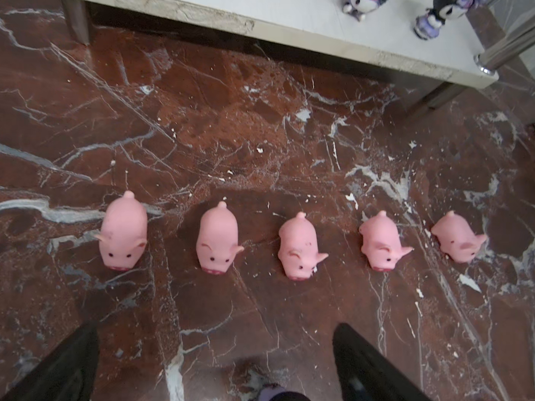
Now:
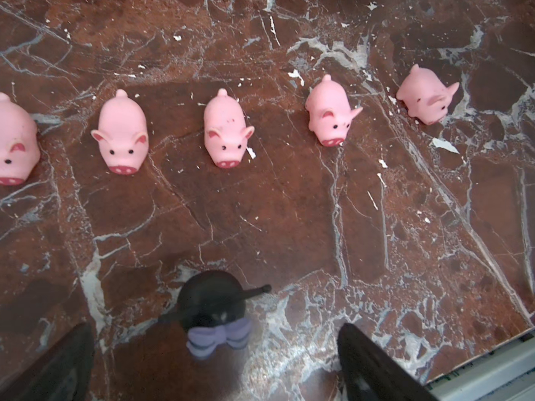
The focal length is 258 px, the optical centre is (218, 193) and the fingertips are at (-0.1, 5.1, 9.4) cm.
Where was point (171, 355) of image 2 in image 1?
out of view
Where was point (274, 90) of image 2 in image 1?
[334, 209]
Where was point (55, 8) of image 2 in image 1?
[166, 109]
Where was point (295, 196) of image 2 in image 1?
[348, 315]
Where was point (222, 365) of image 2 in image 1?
out of view
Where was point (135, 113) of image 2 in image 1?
[233, 226]
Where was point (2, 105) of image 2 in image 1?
[130, 203]
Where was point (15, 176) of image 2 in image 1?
[127, 266]
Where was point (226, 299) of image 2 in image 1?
out of view
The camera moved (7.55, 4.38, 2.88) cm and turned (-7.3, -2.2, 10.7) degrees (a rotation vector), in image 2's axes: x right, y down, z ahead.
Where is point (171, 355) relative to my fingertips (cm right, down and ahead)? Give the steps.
Match in image 1: out of view, so can't triangulate
Depth ≈ 15.5 cm
Right of the camera ≈ -2.8 cm
Down from the camera ≈ 9.1 cm
From the fingertips = (right, down, depth) - fingertips = (-2.8, 9.1, 15.5) - (-0.1, 5.1, 9.4) = (-2.7, 4.0, 6.1) cm
Between the fingers? no
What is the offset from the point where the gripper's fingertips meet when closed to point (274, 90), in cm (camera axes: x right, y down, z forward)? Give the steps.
Match in image 1: (334, 209)
Lens distortion: small
With the camera's turn undone = (334, 209) rotated by (7.3, 2.2, -10.7) degrees = (345, 153)
Parallax in x = 345 - 274 = 71 px
Pixels from centre = 345 - 218 = 127 px
Depth = (focal length · move right - pixels from centre · move ahead) / parallax = (258 · 7.55 - 127 · 2.88) / 71 = (1947.9 - 365.76) / 71 = 1582.14 / 71 = 22.3 cm
Right of the camera ≈ 4.9 cm
Down from the camera ≈ -8.4 cm
From the fingertips = (right, down, depth) - fingertips = (4.9, -8.4, 22.3) - (-0.1, 5.1, 9.4) = (5.0, -13.5, 12.9) cm
Between the fingers? no
